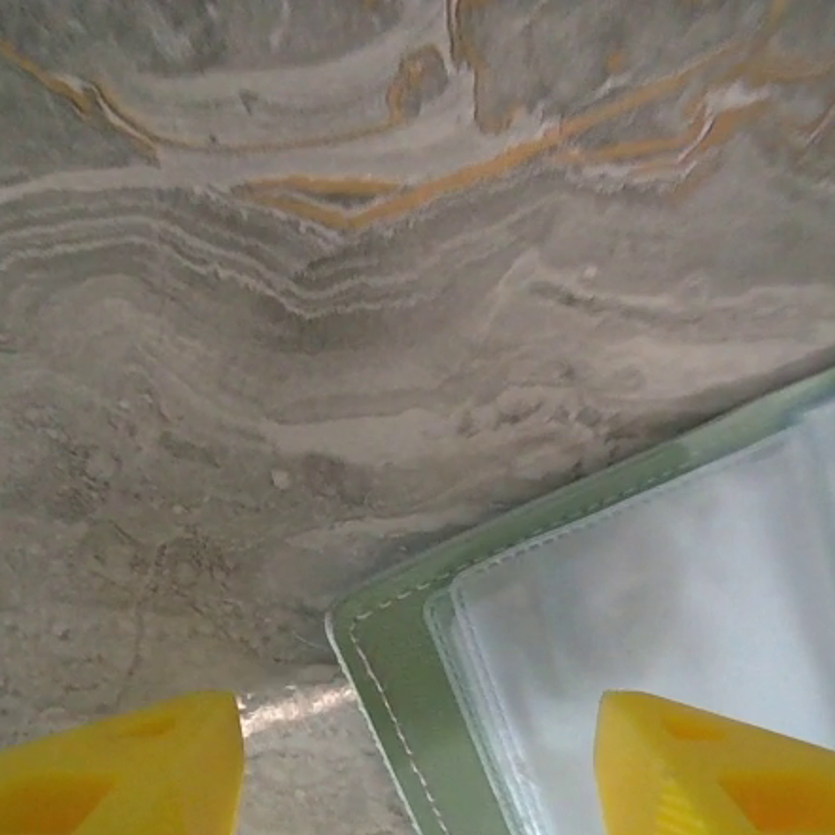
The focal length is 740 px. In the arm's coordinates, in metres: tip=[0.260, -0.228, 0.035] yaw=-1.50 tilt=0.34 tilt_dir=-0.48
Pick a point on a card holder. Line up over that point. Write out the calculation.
Card holder: at (803, 586)
Going straight down, the gripper lands at: (392, 662)
Gap right in the image ≈ 0.068 m
Gap up in the image ≈ 0.009 m
Image right, in the arm's axes = (cos(yaw), sin(yaw)) = (cos(-1.50), sin(-1.50)) = (0.071, -0.997)
Image up, in the arm's axes = (-sin(yaw), cos(yaw)) = (0.997, 0.071)
Move = gap right × image right + gap up × image up = 0.068 × (0.071, -0.997) + 0.009 × (0.997, 0.071) = (0.014, -0.067) m
Target = tip + move = (0.260, -0.228) + (0.014, -0.067) = (0.274, -0.295) m
Length of the move = √(0.014² + (-0.067)²) = 0.068 m
Already lined up (within 0.02 m)? 0.068 ≥ 0.02, so no
